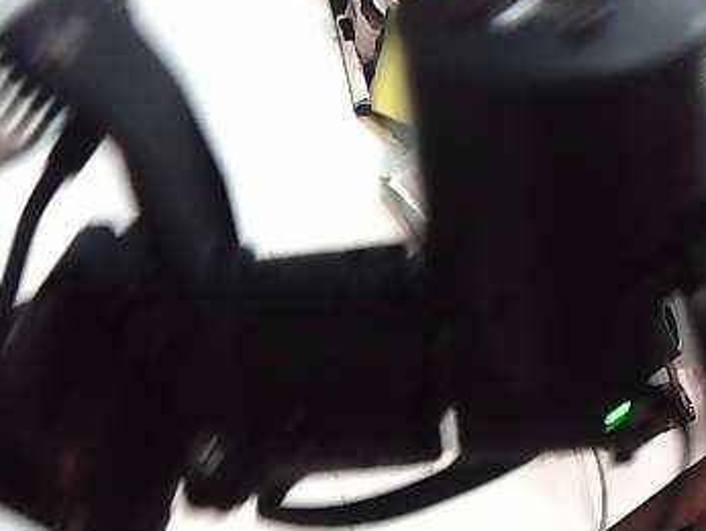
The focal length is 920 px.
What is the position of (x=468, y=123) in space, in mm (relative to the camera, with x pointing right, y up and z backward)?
(21, 26, -166)

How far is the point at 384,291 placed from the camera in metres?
0.206

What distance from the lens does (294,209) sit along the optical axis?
2.319ft

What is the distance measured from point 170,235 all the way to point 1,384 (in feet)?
0.159

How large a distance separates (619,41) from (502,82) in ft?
0.075

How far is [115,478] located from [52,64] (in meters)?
0.080

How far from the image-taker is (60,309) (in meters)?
0.209

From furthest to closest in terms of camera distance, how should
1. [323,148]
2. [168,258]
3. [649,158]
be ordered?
[323,148] → [168,258] → [649,158]

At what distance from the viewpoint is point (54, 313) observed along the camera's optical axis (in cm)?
20.8

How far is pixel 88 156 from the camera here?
187mm

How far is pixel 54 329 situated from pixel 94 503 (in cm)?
4.2

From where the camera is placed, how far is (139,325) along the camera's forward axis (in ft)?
0.670

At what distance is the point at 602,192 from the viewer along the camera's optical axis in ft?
0.534

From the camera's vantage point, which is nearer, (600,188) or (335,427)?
(600,188)

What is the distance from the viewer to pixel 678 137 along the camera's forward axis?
15.9 cm

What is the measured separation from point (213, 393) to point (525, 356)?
67 mm

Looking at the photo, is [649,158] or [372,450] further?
[372,450]

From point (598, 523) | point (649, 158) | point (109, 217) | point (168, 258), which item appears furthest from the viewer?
point (598, 523)

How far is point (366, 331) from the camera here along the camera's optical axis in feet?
0.661

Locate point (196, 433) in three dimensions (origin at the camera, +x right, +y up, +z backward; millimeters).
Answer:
(-33, -36, -201)

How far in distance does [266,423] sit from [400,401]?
30 mm

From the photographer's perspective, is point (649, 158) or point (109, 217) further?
point (109, 217)

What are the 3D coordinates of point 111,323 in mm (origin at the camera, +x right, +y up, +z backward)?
(-54, -13, -211)
